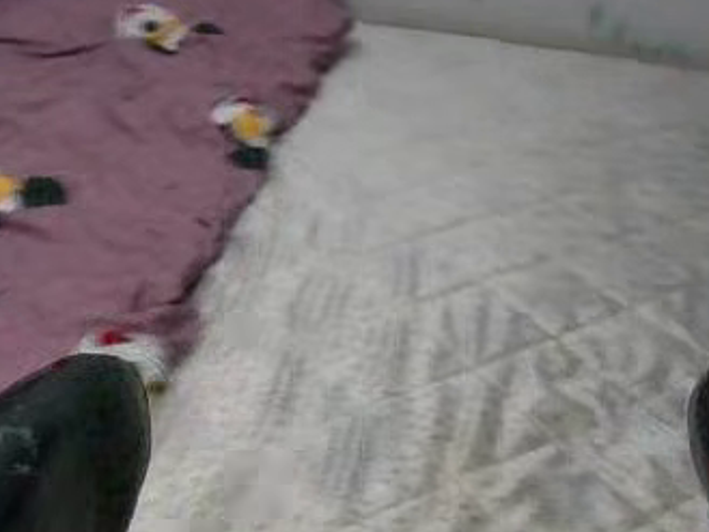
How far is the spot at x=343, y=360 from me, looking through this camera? It's roughly 70.5 cm from the lens.
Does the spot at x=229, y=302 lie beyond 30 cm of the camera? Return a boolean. True
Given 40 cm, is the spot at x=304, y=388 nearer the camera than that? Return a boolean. False
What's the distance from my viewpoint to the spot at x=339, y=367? It's 69.7 cm away.
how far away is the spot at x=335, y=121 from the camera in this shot Its depth is about 110.0 cm.
